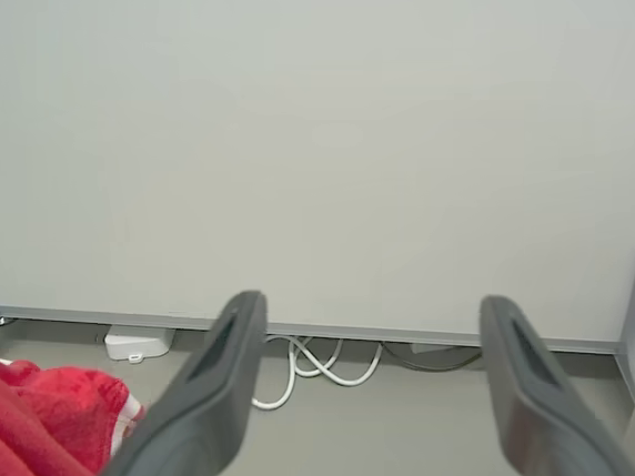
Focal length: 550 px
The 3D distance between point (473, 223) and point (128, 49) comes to 430 millimetres.
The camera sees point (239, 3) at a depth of 581 millimetres.
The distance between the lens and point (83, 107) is 679 millimetres.
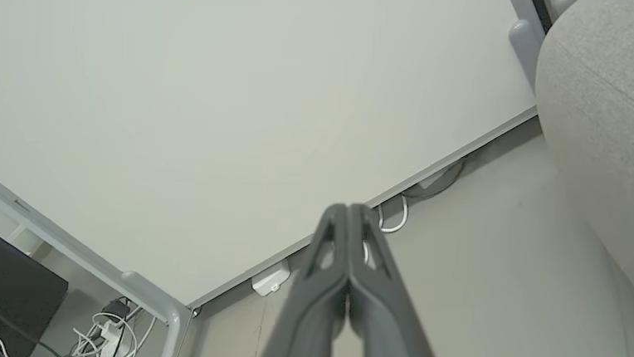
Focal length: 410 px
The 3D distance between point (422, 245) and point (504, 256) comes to 169 millimetres.
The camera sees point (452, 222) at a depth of 767 millimetres.
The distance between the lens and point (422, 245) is 771 millimetres.
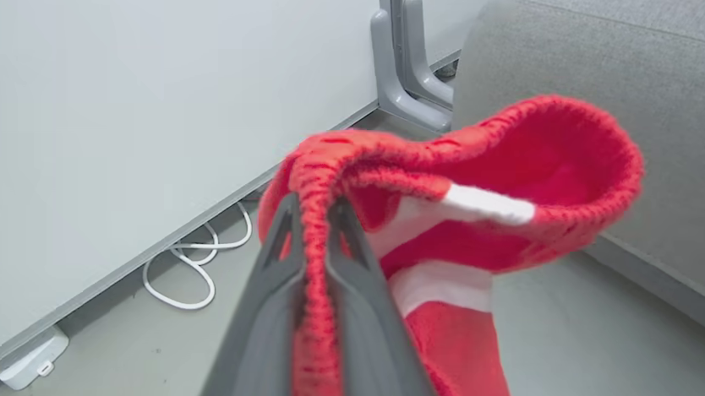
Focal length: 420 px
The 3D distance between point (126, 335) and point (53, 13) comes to 446 millimetres.
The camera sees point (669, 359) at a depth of 484 millimetres.
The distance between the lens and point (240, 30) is 527 millimetres.
